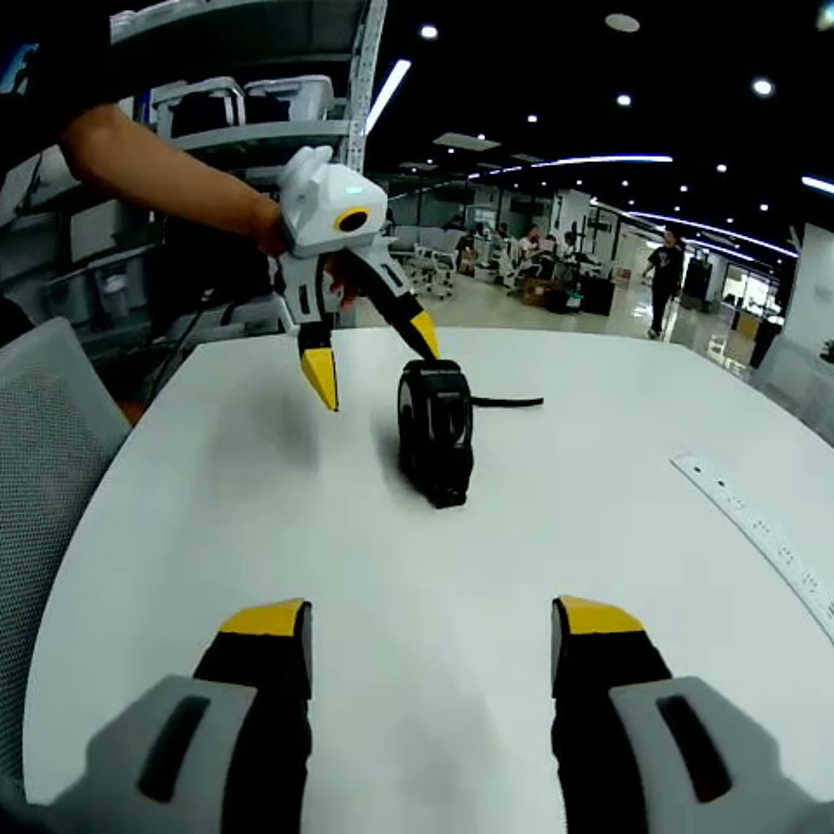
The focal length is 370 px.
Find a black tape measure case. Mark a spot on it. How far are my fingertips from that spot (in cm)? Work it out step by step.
Where the fingertips would meet: at (446, 598), depth ≈ 12.5 cm
Black tape measure case: at (435, 398), depth ≈ 25.3 cm
Ahead = object depth - fingertip depth = 25.3 - 12.5 = 12.8 cm
Right of the fingertips ≈ -0.4 cm
Down from the fingertips ≈ -8.4 cm
Total distance = √(ahead² + right² + down²) = √(12.8² + (-0.4)² + (-8.4)²) = 15.3 cm
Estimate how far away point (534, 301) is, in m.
4.486
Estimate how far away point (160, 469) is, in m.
0.261
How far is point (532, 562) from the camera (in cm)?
23.0
